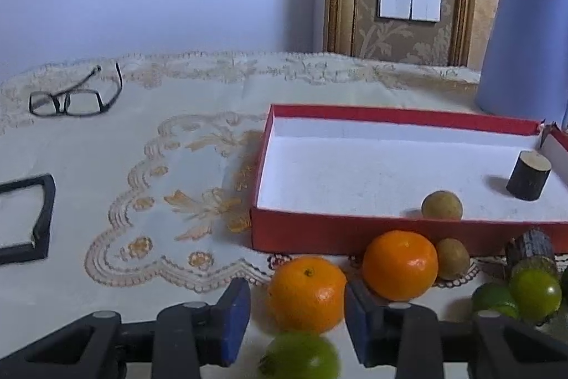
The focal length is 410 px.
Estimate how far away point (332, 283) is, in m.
0.20
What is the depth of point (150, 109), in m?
0.48
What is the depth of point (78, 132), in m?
0.42
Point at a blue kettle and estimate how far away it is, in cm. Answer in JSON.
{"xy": [541, 41], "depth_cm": 43.3}
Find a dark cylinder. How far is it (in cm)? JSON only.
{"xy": [527, 182], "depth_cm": 32.1}
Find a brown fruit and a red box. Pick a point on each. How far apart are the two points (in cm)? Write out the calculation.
Brown fruit: pixel (452, 258), depth: about 23.7 cm
Red box: pixel (443, 231), depth: about 25.0 cm
Difference across the image: about 1.6 cm
Depth difference = 25.0 - 23.7 = 1.3 cm
Straight-line distance = sqrt(difference across the image^2 + depth difference^2) = sqrt(1.6^2 + 1.3^2) = 2.1 cm
